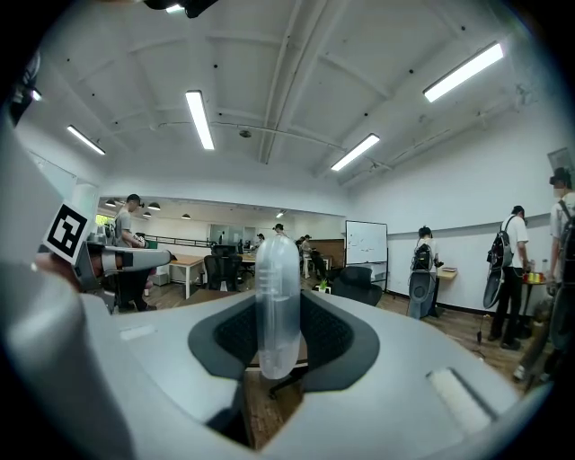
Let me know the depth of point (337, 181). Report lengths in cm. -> Roughly 417.2 cm from the viewpoint.
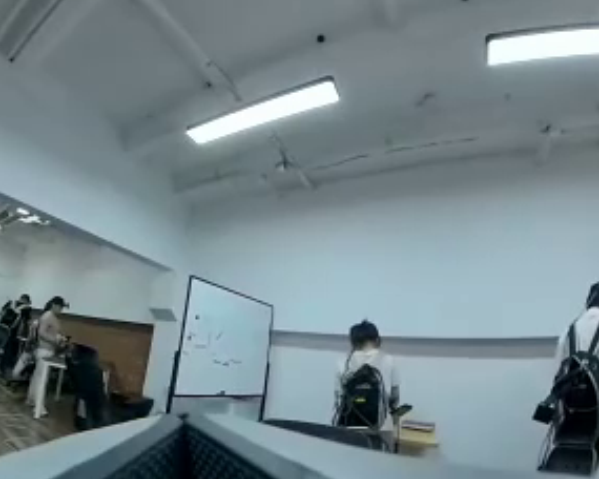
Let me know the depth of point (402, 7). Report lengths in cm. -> Roughly 207.2 cm from the viewpoint.
